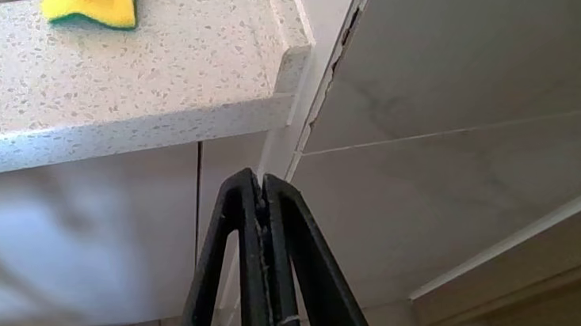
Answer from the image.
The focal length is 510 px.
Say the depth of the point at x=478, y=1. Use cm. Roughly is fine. 26
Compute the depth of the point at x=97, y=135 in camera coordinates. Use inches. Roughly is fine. 12
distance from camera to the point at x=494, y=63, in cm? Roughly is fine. 32
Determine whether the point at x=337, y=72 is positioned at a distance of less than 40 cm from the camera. yes
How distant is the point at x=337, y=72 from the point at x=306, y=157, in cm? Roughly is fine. 10
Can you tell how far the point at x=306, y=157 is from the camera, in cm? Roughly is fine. 37
